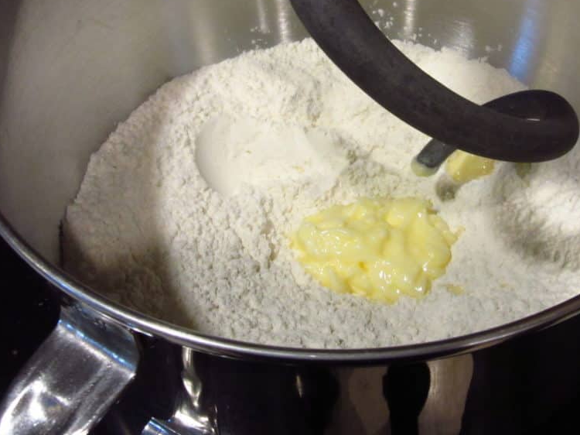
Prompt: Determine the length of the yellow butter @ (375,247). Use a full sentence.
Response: From one end to the other, the yellow butter @ (375,247) is roughly 5.2 cm.

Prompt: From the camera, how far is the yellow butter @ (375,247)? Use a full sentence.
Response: From the lens, the yellow butter @ (375,247) is about 38.0 cm away.

